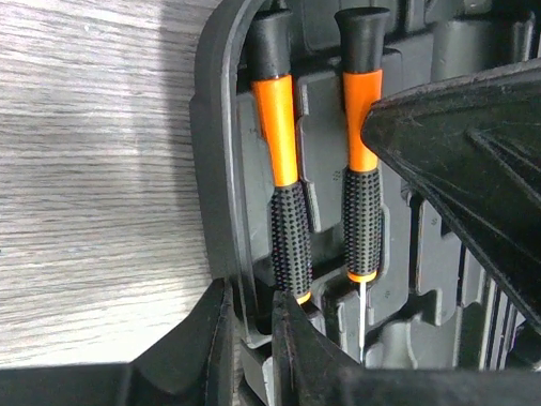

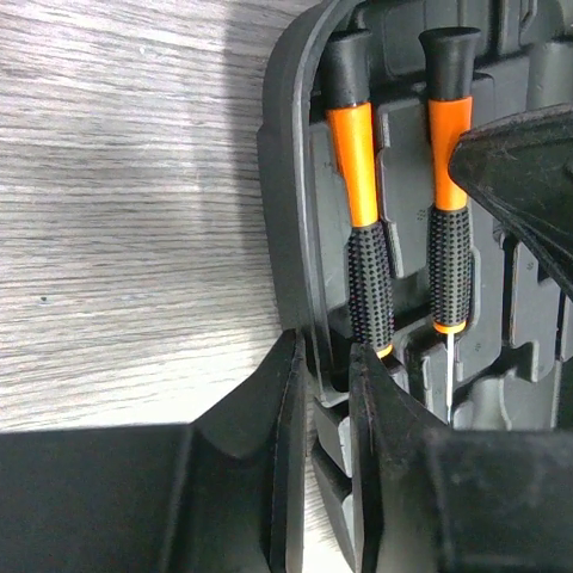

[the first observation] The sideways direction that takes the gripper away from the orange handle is left.
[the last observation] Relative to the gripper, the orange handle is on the right.
